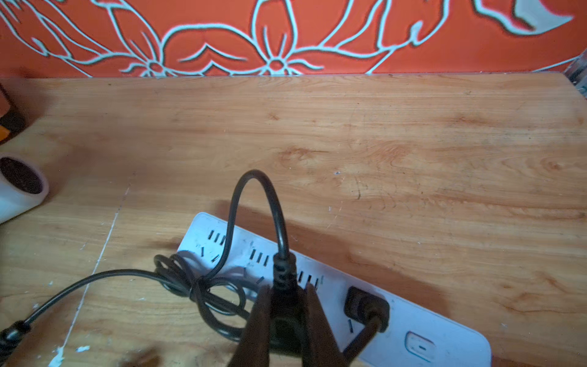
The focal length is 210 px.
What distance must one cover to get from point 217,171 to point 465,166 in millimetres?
288

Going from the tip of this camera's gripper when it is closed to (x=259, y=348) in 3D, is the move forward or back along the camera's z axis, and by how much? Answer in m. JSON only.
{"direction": "back", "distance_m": 0.040}

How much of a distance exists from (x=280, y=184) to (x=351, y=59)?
0.811 feet

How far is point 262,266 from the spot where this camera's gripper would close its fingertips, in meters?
0.072

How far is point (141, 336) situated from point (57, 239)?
15.4 cm

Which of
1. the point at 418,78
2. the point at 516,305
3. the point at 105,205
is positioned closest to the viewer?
the point at 516,305

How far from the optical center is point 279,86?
331mm

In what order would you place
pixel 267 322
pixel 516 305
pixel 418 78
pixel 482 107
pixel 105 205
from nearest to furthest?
pixel 267 322, pixel 516 305, pixel 105 205, pixel 482 107, pixel 418 78

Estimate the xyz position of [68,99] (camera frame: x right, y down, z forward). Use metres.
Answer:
(-0.391, -0.133, 0.366)

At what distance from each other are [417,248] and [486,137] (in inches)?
6.69

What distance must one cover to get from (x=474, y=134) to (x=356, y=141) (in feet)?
0.464

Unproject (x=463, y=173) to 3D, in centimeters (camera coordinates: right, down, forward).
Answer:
(19.4, -0.6, 22.5)

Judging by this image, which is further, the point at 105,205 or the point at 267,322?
the point at 105,205

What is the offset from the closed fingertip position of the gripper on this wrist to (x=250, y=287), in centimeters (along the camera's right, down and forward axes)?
(-2.8, 2.6, 6.2)

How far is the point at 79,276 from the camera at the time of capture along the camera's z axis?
20.4cm

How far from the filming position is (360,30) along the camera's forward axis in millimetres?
313

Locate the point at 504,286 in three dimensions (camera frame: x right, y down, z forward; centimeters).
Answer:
(18.0, 8.3, 17.0)

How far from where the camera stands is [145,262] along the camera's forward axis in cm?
20.5

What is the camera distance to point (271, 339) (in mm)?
66

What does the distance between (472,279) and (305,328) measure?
0.623 ft

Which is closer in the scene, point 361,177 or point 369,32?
point 361,177

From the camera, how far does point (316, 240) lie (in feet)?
0.663

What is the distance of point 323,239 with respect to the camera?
0.663 feet

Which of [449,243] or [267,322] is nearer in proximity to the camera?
[267,322]

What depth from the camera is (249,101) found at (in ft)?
1.047

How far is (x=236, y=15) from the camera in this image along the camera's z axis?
1.035 ft

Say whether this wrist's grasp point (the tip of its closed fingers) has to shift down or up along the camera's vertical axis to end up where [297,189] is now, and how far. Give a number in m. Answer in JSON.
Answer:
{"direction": "up", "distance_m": 0.040}
